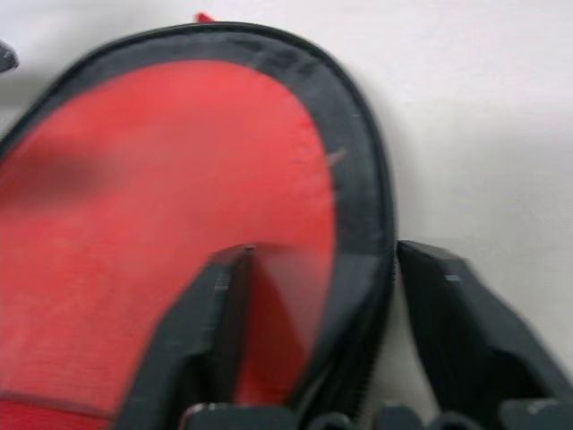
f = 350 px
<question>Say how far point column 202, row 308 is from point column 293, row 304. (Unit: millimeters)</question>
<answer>Approximately 31 millimeters.</answer>
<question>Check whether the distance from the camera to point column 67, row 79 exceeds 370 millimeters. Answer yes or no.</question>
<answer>No.</answer>
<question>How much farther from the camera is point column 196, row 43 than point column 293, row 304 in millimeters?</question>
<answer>by 59 millimeters</answer>
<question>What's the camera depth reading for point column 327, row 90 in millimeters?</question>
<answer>About 120 millimeters from the camera.</answer>
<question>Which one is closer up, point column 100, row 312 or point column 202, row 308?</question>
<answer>Point column 202, row 308 sits closer.</answer>
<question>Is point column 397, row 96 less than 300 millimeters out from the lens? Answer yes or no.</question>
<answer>Yes.</answer>
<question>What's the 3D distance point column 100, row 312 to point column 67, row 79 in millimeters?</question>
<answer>They're about 122 millimeters apart.</answer>
